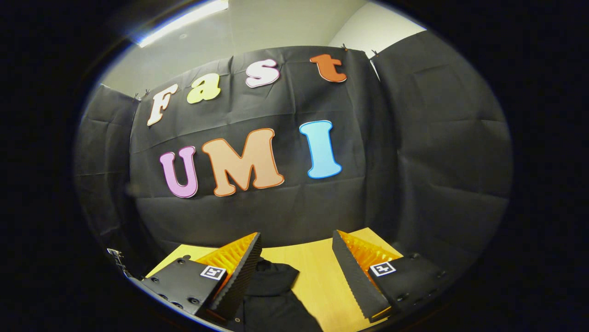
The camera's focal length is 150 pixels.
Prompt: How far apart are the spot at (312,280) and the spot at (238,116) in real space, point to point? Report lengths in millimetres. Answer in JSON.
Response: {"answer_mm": 835}

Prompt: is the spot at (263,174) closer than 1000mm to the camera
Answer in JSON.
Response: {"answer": true}

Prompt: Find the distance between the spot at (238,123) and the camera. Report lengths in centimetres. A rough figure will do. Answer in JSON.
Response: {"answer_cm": 64}

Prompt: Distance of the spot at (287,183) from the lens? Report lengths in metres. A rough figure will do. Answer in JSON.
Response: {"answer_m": 0.68}

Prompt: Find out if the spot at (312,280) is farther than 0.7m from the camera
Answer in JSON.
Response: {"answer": false}

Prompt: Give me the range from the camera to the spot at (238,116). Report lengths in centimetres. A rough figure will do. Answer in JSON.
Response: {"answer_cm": 63}

